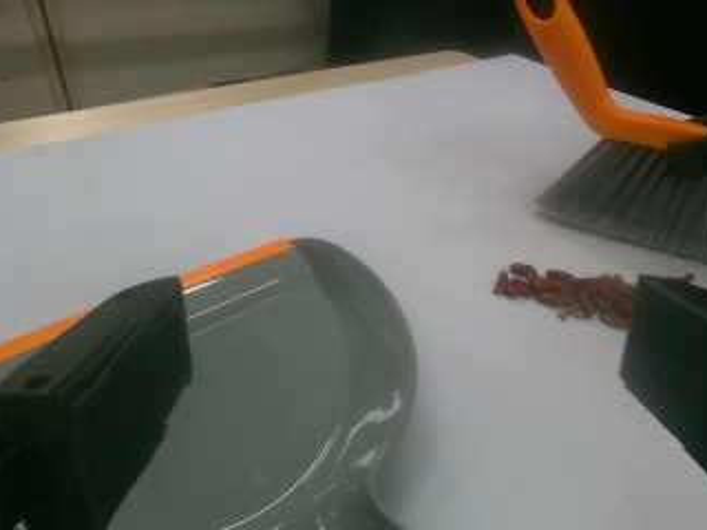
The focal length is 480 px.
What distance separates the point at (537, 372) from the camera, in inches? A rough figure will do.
About 9 in.
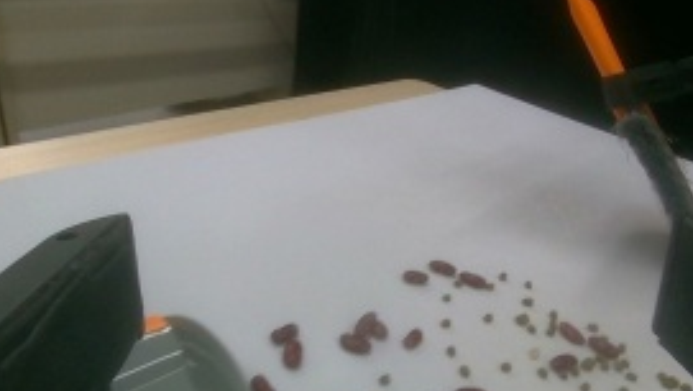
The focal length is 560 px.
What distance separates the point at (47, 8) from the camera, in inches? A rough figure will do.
About 52 in.
